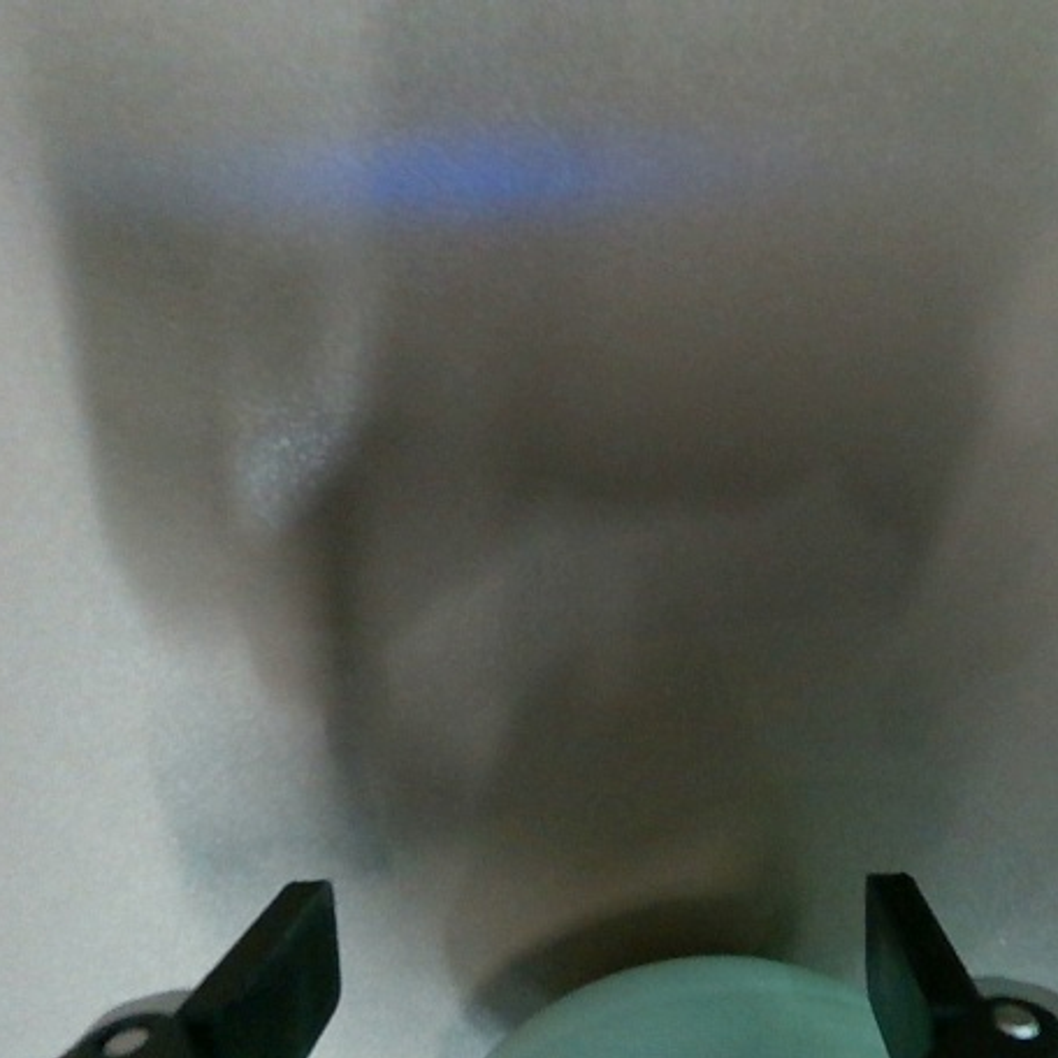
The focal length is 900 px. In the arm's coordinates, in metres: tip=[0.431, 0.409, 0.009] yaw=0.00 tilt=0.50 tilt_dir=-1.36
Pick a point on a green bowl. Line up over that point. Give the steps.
Green bowl: pixel (660, 1033)
Going straight down, the gripper lands at: (600, 836)
Gap right in the picture ≈ 0.007 m
Gap up in the picture ≈ -0.013 m
Picture right, in the arm's axes = (cos(yaw), sin(yaw)) = (cos(0.00), sin(0.00)) = (1.000, 0.000)
Picture up, in the arm's axes = (-sin(yaw), cos(yaw)) = (0.000, 1.000)
Move = gap right · picture right + gap up · picture up = 0.007 · (1.000, 0.000) + (-0.013) · (0.000, 1.000) = (0.007, -0.013) m
New position = tip + move = (0.431, 0.409) + (0.007, -0.013) = (0.438, 0.396) m
Length of the move = √(0.007² + (-0.013)²) = 0.015 m
Already lined up (within 0.02 m)? 0.015 < 0.02, so yes
